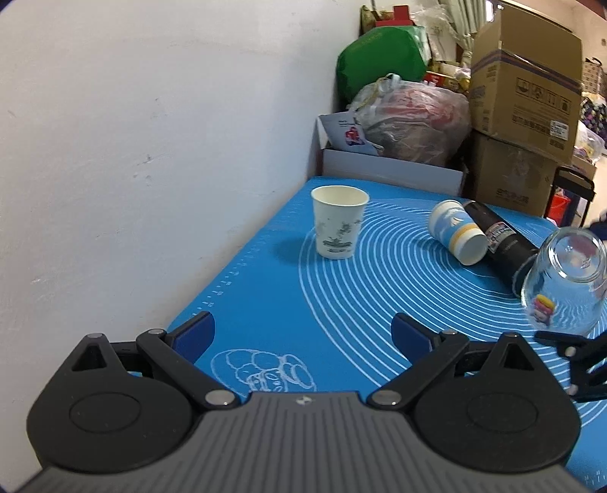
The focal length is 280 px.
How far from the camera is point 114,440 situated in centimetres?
3.8

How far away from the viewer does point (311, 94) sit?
0.599 meters

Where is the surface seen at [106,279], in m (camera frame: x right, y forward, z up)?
(-0.161, 0.189, -0.026)

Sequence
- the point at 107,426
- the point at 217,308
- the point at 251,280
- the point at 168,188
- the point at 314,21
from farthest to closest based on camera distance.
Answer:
the point at 314,21
the point at 251,280
the point at 217,308
the point at 168,188
the point at 107,426

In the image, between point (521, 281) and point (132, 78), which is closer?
point (132, 78)

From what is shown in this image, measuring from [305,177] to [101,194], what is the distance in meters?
0.536

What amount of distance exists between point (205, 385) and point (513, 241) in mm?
383

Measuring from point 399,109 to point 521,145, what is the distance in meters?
0.345

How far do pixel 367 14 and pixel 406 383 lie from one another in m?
1.547

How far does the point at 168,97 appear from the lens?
8.42 inches

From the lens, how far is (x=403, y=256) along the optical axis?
37.6 centimetres

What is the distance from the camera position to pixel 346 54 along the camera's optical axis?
29.31 inches

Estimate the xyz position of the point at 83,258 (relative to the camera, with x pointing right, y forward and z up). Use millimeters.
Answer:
(-165, 165, -7)

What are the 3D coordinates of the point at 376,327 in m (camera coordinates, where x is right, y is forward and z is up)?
(0.068, 0.256, -0.075)

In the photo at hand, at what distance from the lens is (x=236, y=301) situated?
0.283 metres

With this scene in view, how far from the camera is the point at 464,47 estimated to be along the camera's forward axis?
1242 millimetres

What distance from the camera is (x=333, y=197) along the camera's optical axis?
36.7 cm

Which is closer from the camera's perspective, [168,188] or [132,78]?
[132,78]

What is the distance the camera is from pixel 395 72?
69.0 centimetres

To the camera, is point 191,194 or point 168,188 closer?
point 168,188

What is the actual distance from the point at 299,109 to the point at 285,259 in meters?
0.358

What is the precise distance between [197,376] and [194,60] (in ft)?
0.946

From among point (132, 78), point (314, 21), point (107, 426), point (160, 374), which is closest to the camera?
point (107, 426)
